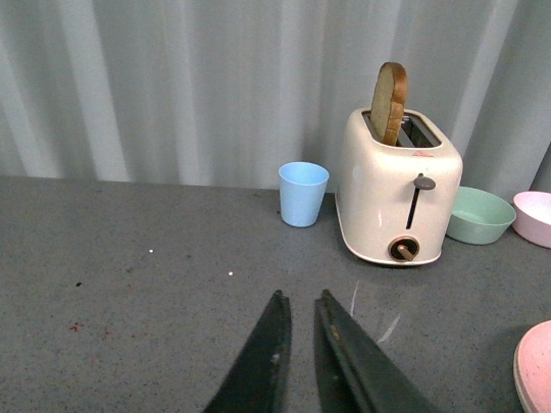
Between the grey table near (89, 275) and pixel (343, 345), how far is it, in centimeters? 52
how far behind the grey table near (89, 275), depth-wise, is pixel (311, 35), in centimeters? 12
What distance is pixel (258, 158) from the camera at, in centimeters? 74
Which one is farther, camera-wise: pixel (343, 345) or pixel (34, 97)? pixel (34, 97)
